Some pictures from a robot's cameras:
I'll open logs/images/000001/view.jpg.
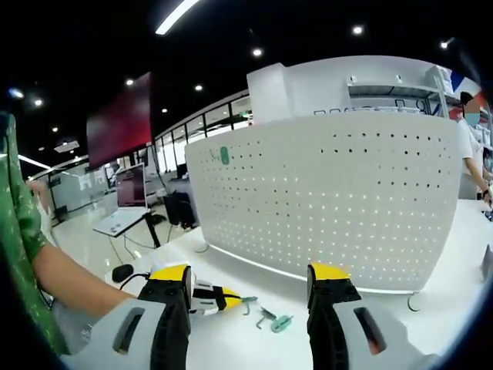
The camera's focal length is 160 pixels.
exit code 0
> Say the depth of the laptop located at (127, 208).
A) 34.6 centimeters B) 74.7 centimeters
B)
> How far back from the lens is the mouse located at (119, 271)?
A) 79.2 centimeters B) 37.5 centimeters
B)
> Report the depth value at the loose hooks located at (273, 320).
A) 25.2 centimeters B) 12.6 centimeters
A)
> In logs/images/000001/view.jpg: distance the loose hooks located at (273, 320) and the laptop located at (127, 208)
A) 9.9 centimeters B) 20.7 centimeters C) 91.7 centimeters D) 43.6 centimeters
C)
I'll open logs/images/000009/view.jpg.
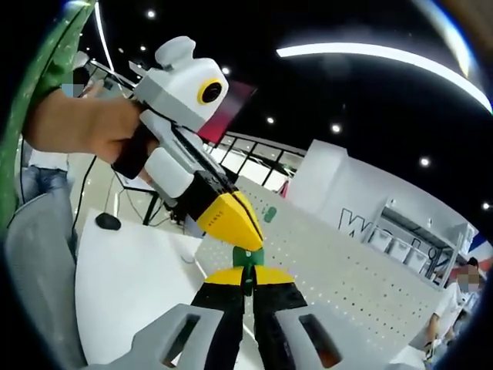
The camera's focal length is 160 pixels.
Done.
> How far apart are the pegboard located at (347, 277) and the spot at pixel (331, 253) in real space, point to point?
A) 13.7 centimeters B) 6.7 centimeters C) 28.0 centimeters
B)
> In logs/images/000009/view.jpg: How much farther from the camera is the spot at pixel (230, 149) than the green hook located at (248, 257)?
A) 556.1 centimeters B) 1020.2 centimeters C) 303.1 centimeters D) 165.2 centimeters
A)
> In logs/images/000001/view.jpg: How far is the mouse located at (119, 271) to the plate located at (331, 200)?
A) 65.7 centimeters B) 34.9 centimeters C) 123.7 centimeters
A)
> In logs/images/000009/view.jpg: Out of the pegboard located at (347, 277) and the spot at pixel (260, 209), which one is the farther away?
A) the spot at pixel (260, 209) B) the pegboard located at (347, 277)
A)
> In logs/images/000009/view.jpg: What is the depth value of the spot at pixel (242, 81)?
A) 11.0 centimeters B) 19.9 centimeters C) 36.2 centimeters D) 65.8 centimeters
D)
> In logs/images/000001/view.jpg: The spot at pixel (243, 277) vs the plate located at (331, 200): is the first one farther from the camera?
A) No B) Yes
B)
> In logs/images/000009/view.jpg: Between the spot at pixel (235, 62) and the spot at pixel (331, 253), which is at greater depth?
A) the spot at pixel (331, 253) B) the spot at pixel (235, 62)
B)
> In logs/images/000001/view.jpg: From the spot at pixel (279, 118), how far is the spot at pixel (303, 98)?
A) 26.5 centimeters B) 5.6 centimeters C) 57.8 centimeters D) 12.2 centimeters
C)
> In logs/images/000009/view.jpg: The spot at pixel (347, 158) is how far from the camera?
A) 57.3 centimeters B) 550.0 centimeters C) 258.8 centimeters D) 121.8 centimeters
C)
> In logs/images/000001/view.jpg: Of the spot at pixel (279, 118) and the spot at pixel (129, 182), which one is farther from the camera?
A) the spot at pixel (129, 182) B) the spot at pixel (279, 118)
B)
